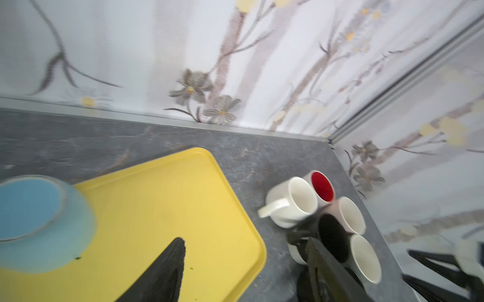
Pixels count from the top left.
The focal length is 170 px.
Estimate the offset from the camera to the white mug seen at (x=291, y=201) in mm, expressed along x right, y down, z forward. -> (90, 101, 346)
